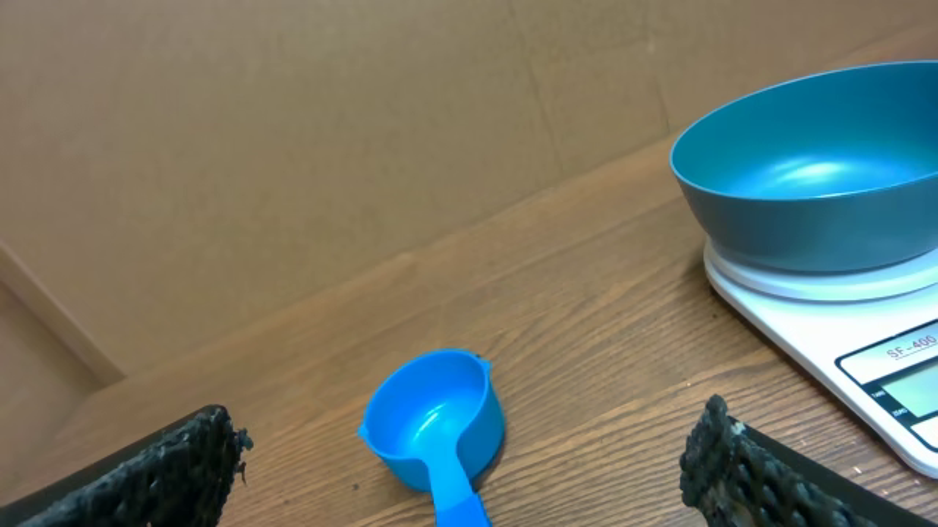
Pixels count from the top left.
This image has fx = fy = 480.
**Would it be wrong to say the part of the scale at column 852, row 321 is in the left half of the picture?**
yes

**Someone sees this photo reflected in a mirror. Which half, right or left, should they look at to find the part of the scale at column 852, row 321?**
left

